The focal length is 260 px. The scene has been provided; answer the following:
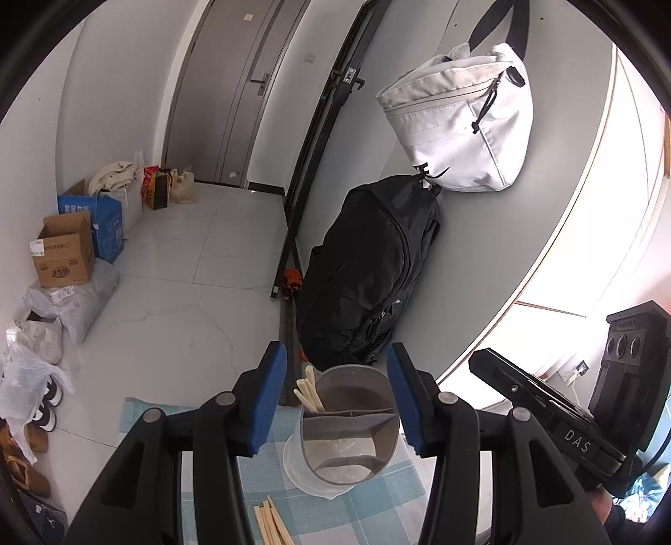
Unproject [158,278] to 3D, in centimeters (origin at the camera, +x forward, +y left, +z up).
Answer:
(98.5, 80.7, 3.4)

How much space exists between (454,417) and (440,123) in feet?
1.074

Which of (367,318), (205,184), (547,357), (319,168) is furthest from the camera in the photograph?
(205,184)

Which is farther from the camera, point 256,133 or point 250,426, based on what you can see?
point 256,133

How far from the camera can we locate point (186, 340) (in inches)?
32.48

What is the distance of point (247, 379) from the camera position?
90 mm

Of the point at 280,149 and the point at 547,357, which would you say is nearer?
the point at 547,357

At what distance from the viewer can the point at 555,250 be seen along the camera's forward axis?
0.917ft

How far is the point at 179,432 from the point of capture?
0.063 meters

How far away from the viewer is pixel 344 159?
3.231 ft

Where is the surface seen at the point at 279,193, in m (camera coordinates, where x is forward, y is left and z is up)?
(2.272, 0.523, 0.870)

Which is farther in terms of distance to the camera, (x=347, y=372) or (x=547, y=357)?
(x=547, y=357)

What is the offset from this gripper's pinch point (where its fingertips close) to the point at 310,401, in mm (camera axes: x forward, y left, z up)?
(98, 23, -75)

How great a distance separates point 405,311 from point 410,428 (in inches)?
18.72

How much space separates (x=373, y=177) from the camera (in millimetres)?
758

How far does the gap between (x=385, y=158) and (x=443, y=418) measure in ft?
2.519

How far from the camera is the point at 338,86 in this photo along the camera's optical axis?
64.7 cm

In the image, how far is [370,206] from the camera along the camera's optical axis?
45.5cm

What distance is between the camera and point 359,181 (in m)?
0.847

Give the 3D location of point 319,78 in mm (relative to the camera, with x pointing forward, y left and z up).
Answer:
(1636, 130, 1737)

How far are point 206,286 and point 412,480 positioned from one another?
1.080 m

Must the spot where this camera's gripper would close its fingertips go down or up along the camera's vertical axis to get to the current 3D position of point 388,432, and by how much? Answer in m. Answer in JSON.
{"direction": "down", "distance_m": 0.131}

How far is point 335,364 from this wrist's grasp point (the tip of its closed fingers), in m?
0.465

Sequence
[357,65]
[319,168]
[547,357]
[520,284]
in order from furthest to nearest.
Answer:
[319,168] → [547,357] → [357,65] → [520,284]

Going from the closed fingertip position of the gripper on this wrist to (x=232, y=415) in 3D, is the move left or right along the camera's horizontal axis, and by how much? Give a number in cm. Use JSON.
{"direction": "left", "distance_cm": 3.3}

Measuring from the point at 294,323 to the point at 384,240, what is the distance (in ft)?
2.398

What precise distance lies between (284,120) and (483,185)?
6.826 ft
